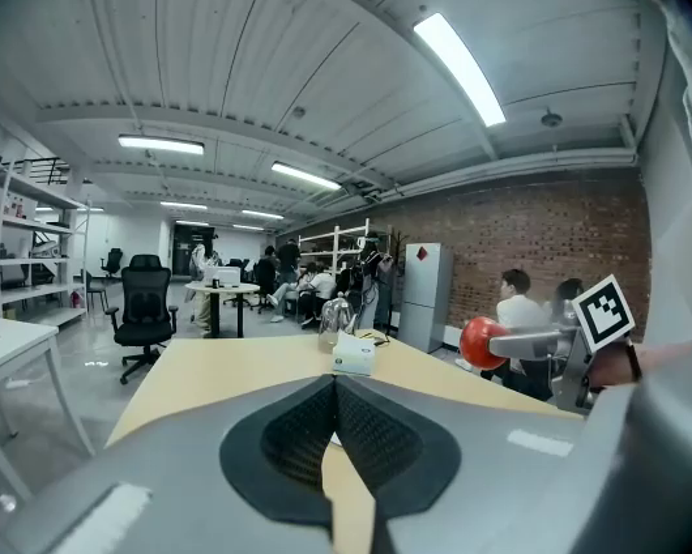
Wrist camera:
### What's nearer the camera in this picture, the surface at (294, 323) or the surface at (176, 225)? Use a full sentence.
Of the surface at (176, 225) and the surface at (294, 323), the one nearer the lens is the surface at (294, 323).

### Report the depth value at the surface at (468, 184). Use a full sentence.
In camera coordinates, the surface at (468, 184) has a depth of 2.57 m.

### For this image, is the surface at (475, 290) less than 2 m away from the camera?
No.

### Depth to the surface at (317, 221), please. Use a full sentence.
The surface at (317, 221) lies at roughly 5.40 m from the camera.

### Compute the depth of the surface at (451, 369) in camera coordinates. Use a full sentence.
The surface at (451, 369) has a depth from the camera of 0.66 m.

### How far from the camera would you say the surface at (488, 199) is? Use a full sentence.
The camera depth at the surface at (488, 199) is 2.35 m.

### Measure the surface at (488, 199) to the surface at (475, 290), straight line. Use a full sentence.
Going straight from the surface at (488, 199) to the surface at (475, 290) covers 1.29 m.

